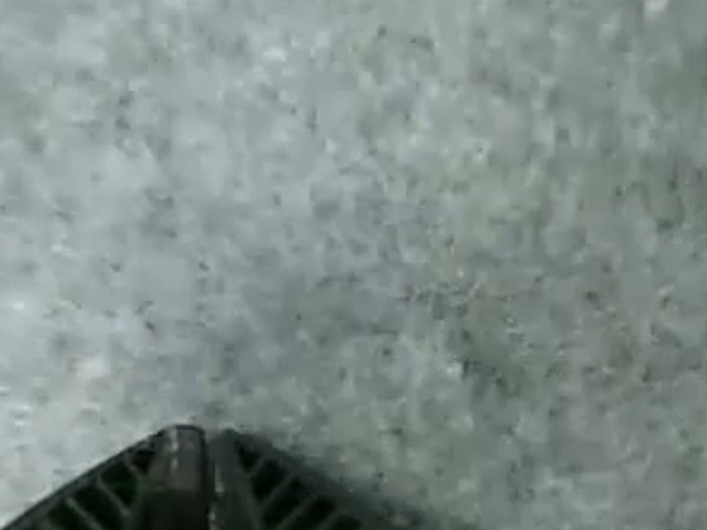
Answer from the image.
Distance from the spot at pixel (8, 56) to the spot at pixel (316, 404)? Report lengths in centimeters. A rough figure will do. Roughly 6cm.
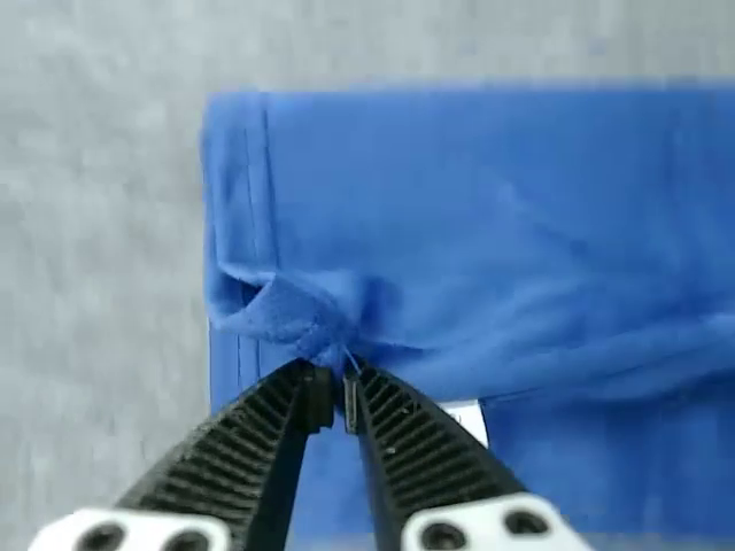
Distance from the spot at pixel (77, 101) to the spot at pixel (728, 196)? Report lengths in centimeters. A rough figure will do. Roughly 23cm.
